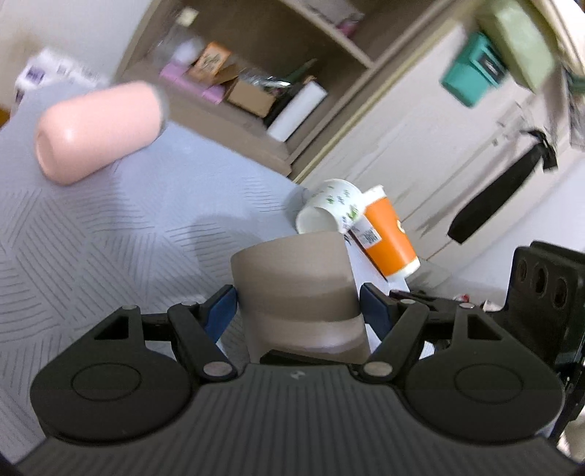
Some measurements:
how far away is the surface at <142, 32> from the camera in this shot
15.1 inches
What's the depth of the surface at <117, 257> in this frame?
6.0 inches
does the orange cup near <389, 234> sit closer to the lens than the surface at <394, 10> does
yep
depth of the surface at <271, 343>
4.9 inches
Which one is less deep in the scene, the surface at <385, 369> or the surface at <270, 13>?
the surface at <385, 369>
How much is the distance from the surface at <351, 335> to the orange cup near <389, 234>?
10.8 inches
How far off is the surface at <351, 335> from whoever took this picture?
5.0 inches
